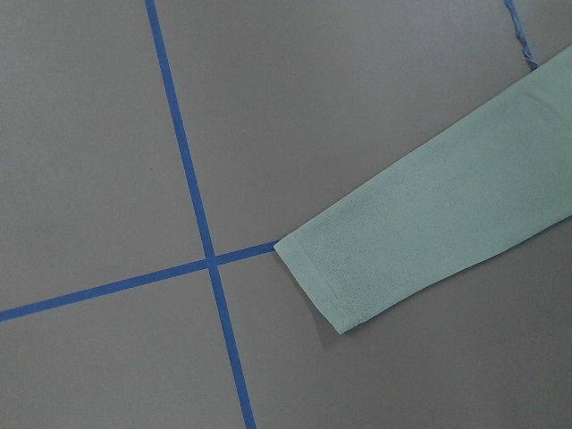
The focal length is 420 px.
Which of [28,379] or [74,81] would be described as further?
[74,81]

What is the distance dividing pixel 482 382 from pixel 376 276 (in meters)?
0.15

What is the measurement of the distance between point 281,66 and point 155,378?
0.36 metres

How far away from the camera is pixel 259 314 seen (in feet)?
1.42

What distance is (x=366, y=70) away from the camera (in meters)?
0.47

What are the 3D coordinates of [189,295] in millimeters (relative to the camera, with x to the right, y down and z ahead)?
(-102, 82, 433)

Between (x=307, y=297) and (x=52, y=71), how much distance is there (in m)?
0.37

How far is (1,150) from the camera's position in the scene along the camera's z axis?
0.45 metres

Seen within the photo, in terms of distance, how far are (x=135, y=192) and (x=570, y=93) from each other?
19.53 inches

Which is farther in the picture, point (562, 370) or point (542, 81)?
point (542, 81)

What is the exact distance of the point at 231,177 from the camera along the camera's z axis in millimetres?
449

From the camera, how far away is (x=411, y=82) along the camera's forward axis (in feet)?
1.52

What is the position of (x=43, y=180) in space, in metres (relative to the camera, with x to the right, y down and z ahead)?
(-0.260, -0.039, 0.444)

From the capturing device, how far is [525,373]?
0.43 metres

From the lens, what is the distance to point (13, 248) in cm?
43.5

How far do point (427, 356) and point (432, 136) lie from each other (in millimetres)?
236

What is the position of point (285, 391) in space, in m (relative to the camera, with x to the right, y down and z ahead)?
(-0.001, 0.178, 0.425)

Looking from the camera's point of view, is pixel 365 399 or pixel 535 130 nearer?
pixel 365 399

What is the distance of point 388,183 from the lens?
17.74 inches

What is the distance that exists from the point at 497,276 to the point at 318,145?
0.778ft

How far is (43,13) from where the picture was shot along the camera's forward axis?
1.524 ft
